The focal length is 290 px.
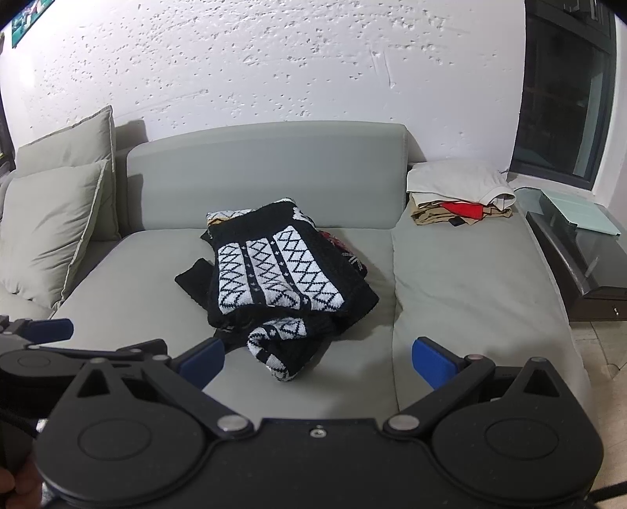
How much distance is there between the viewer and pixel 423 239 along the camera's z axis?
55.9cm

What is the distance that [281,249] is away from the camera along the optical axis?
45.7cm

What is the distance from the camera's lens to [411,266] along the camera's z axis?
53.3 cm

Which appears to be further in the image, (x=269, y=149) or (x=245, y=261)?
(x=269, y=149)

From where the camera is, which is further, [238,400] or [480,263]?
[480,263]

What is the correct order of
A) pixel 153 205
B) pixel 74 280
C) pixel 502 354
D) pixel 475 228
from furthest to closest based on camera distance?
pixel 153 205
pixel 74 280
pixel 475 228
pixel 502 354

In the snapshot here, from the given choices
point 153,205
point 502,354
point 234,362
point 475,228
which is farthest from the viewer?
point 153,205

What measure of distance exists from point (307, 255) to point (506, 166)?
2.269ft

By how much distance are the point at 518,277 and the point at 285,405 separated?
0.42 meters

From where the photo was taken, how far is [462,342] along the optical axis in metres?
0.36

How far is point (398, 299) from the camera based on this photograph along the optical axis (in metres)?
0.51

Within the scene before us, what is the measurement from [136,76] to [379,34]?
2.508 feet

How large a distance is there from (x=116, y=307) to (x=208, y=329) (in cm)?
26.2

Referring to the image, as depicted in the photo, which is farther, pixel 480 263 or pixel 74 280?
pixel 74 280

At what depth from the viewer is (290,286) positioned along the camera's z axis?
1.295ft

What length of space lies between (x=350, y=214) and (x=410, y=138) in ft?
0.94

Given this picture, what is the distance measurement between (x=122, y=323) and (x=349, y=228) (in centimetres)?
56.3

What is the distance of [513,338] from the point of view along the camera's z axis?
33.6cm

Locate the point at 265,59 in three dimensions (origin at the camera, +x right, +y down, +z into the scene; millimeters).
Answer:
(-146, -575, 616)

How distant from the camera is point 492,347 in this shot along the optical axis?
0.34 m

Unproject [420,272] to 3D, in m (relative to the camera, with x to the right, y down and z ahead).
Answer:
(0.183, -0.002, 0.508)

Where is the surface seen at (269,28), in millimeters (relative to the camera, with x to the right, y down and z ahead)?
(-134, -645, 554)

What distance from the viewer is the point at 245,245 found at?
455 mm
